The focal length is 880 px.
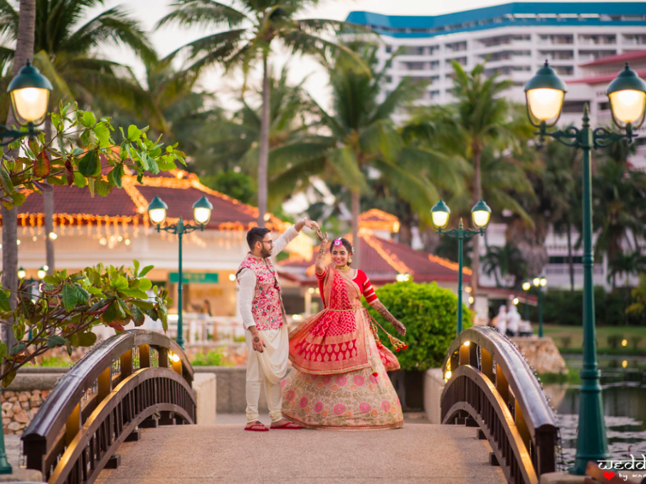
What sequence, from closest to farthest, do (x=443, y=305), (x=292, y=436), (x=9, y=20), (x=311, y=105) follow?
(x=292, y=436) < (x=443, y=305) < (x=9, y=20) < (x=311, y=105)

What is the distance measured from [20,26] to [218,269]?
52.1 feet

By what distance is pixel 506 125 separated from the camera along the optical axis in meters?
37.2

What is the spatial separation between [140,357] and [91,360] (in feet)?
8.12

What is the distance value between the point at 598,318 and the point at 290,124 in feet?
90.1

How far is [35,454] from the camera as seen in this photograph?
5587 mm

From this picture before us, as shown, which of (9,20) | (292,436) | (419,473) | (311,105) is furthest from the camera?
(311,105)

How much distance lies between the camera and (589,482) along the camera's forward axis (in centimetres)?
536

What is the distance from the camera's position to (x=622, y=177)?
58640 millimetres

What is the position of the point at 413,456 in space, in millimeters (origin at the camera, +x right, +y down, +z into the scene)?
(779, 1845, 7593)

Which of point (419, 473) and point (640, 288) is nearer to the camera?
point (419, 473)

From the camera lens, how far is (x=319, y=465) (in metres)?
7.12

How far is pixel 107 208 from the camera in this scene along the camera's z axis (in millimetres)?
29537

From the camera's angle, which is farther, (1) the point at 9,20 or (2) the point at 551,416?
(1) the point at 9,20

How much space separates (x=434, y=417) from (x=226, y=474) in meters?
8.02

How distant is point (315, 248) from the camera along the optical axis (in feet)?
150

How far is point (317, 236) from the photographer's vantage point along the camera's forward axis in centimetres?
839

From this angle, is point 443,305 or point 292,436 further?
point 443,305

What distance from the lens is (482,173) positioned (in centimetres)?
4324

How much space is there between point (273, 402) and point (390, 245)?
3207 centimetres

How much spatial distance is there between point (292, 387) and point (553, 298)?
5063 centimetres

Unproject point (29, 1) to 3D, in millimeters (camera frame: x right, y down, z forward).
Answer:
(-5321, -4360, 16036)

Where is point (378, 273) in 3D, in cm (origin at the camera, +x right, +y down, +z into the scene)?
(235, 135, 3725)
